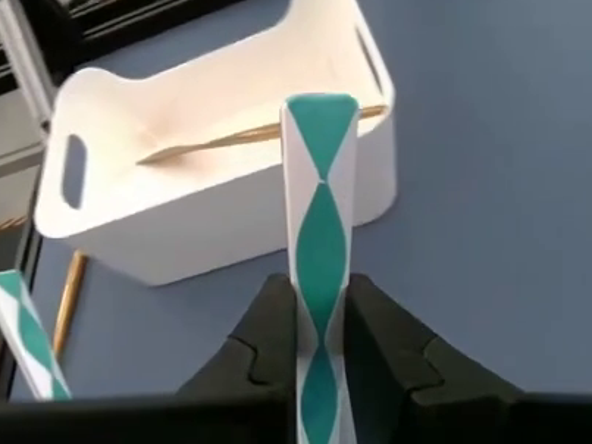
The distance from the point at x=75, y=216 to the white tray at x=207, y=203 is 9.1 cm.
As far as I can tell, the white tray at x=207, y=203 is 24.0 cm from the camera.
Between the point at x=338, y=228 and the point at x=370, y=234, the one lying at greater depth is the point at x=370, y=234.
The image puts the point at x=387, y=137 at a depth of 22.9 cm.
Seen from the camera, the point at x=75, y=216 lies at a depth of 27.5 cm.
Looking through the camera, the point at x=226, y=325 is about 28.1 cm away.
